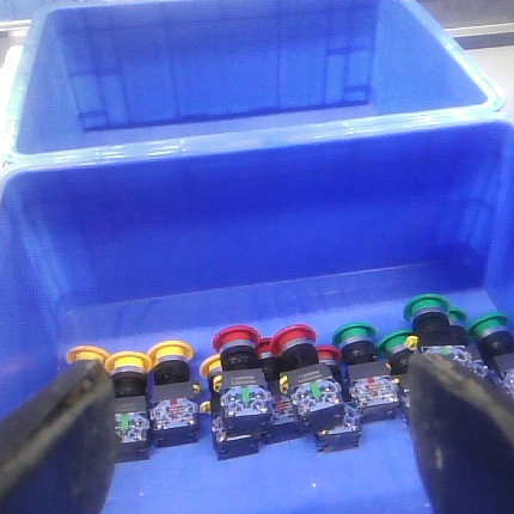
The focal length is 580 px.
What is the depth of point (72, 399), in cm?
9.3
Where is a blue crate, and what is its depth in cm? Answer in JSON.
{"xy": [121, 72], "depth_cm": 72.7}
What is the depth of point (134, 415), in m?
0.437
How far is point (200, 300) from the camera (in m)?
0.551
